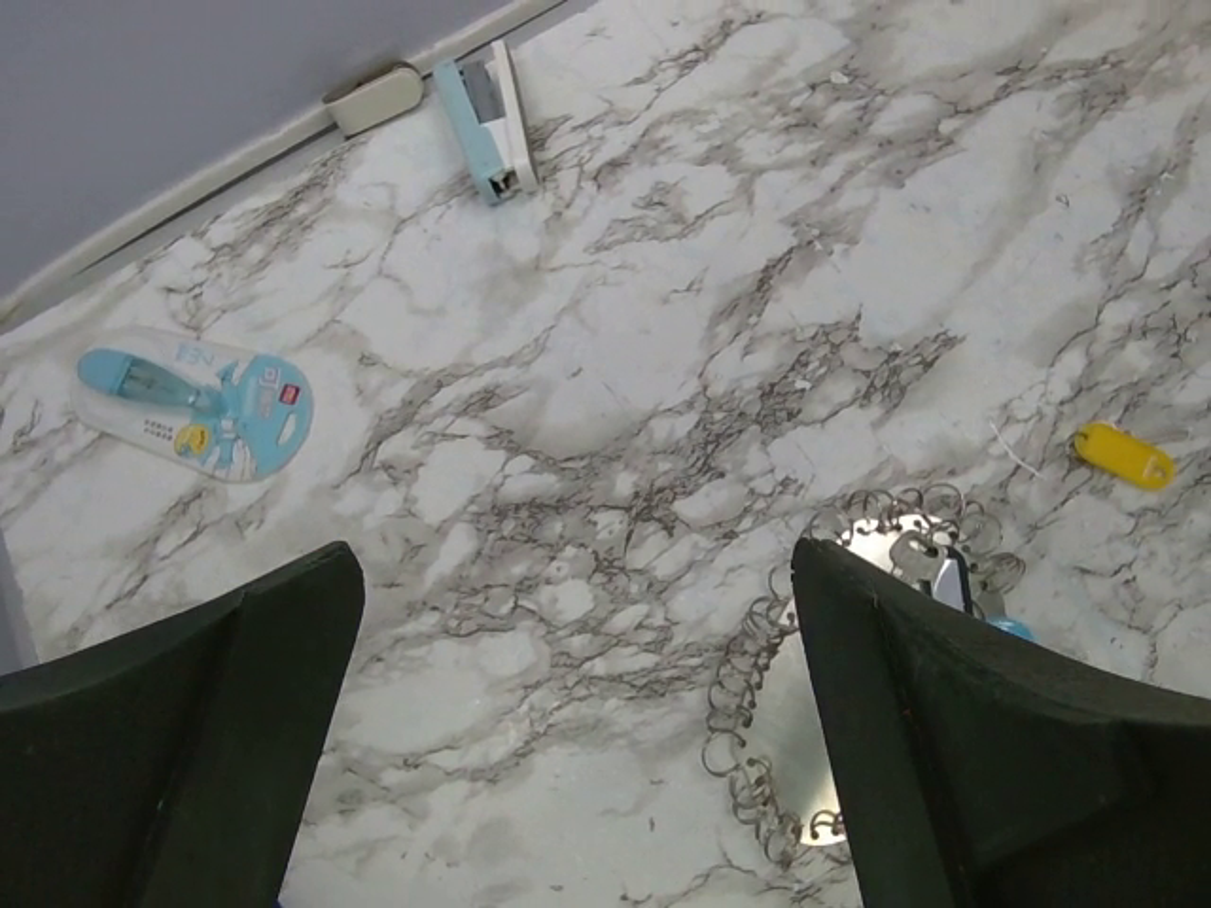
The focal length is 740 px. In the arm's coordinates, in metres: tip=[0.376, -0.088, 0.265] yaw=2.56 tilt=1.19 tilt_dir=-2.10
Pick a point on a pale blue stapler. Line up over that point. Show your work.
Pale blue stapler: pixel (483, 118)
Spot straight below the gripper: (660, 645)
Offset right in the picture ≈ -0.097 m
Offset up in the picture ≈ 0.315 m
Picture right, in the arm's axes = (cos(yaw), sin(yaw)) = (cos(2.56), sin(2.56)) = (-0.836, 0.549)
Picture up, in the arm's axes = (-sin(yaw), cos(yaw)) = (-0.549, -0.836)
Move = offset right × picture right + offset up × picture up = -0.097 × (-0.836, 0.549) + 0.315 × (-0.549, -0.836) = (-0.092, -0.317) m
Goal = tip + move = (0.376, -0.088) + (-0.092, -0.317) = (0.284, -0.405) m
Length of the move = √((-0.092)² + (-0.317)²) = 0.330 m
Already lined up (within 0.02 m)? 0.330 ≥ 0.02, so no
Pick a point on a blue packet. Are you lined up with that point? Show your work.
Blue packet: pixel (201, 400)
Spot straight below the gripper: (660, 645)
Offset right in the picture ≈ -0.277 m
Offset up in the picture ≈ 0.150 m
Picture right, in the arm's axes = (cos(yaw), sin(yaw)) = (cos(2.56), sin(2.56)) = (-0.836, 0.549)
Picture up, in the arm's axes = (-sin(yaw), cos(yaw)) = (-0.549, -0.836)
Move = offset right × picture right + offset up × picture up = -0.277 × (-0.836, 0.549) + 0.150 × (-0.549, -0.836) = (0.149, -0.277) m
Goal = tip + move = (0.376, -0.088) + (0.149, -0.277) = (0.525, -0.365) m
Length of the move = √(0.149² + (-0.277)²) = 0.315 m
Lined up (within 0.02 m)? 0.315 ≥ 0.02, so no
